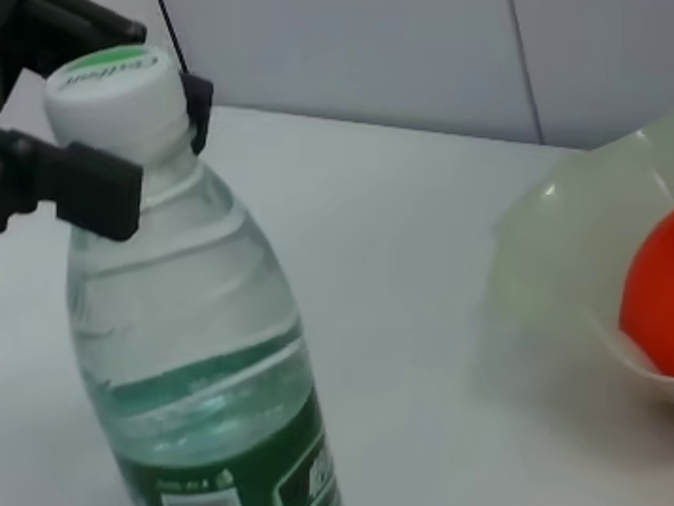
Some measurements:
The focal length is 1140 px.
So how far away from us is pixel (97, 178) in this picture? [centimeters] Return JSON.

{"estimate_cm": 26}

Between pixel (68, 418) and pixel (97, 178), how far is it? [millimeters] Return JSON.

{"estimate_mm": 280}

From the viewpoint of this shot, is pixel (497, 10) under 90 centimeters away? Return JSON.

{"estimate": true}

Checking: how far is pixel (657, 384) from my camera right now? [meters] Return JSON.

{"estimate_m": 0.34}

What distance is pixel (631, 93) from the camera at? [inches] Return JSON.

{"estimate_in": 24}

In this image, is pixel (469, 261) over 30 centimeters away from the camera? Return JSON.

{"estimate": true}

